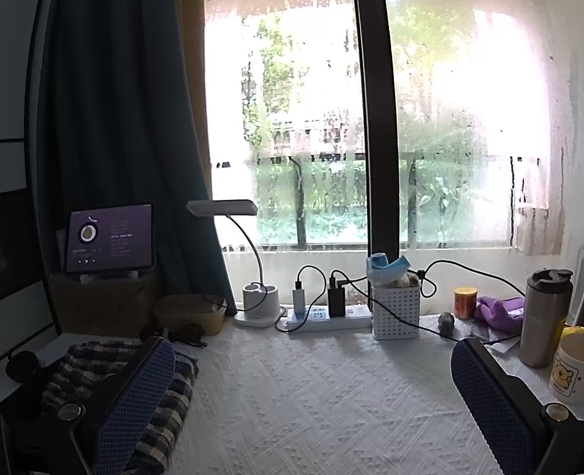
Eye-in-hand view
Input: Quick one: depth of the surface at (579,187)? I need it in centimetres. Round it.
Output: ~58 cm
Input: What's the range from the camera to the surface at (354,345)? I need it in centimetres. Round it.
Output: ~62 cm
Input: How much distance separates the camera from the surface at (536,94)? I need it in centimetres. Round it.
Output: ~56 cm
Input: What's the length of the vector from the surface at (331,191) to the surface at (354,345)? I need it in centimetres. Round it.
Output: ~35 cm
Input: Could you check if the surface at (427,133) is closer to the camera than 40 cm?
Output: No
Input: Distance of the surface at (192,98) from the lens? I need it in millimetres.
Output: ~626 mm
